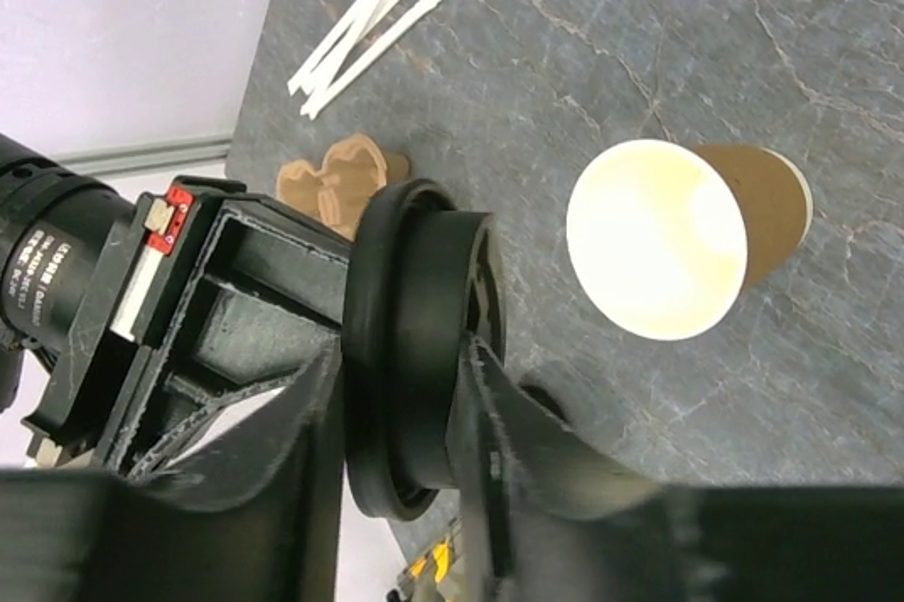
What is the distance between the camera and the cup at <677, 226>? 34.1 centimeters
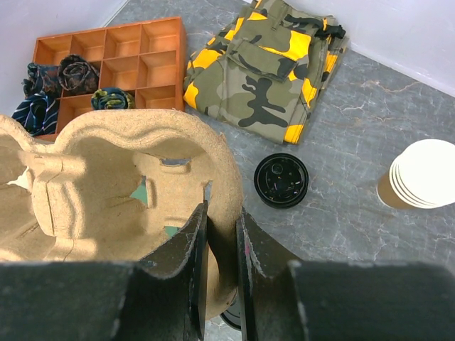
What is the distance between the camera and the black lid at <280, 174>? 48.1 centimeters
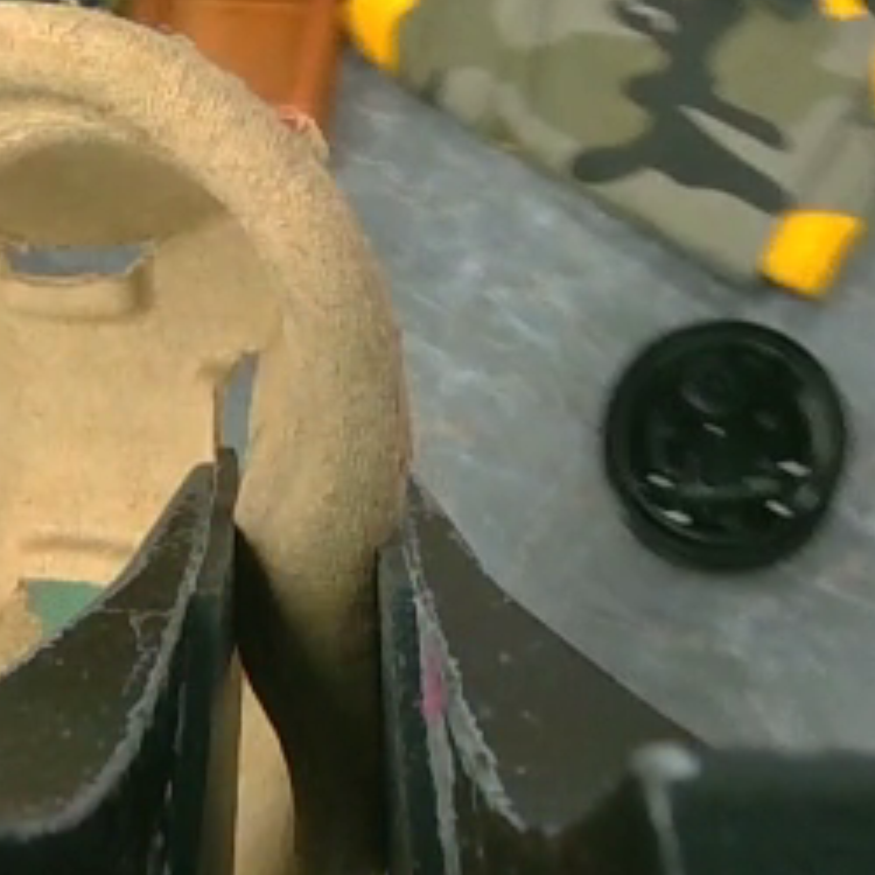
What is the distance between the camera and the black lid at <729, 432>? 52.2 centimeters
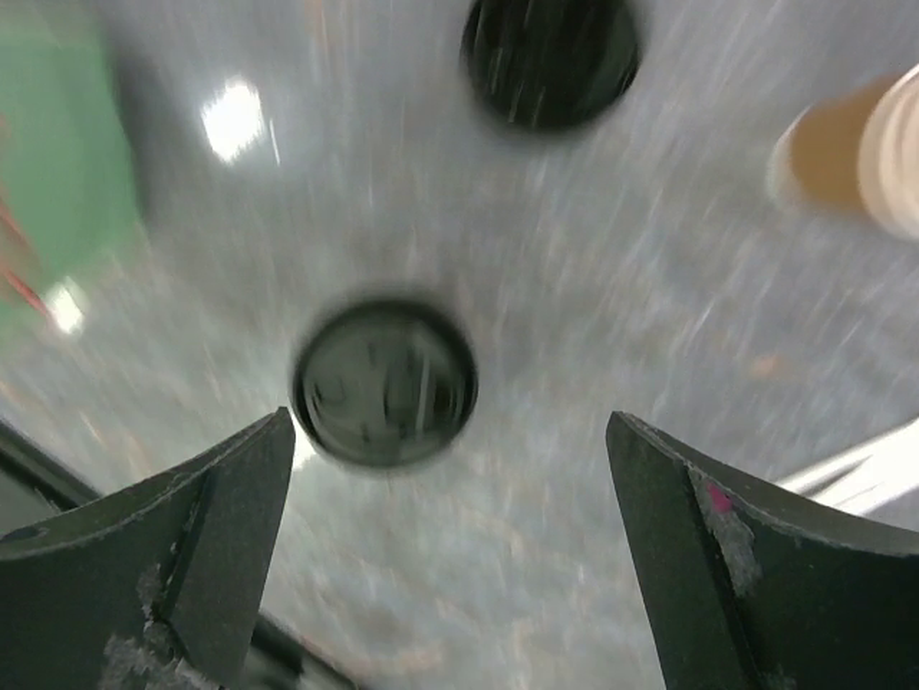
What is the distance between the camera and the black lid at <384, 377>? 25.2 centimeters
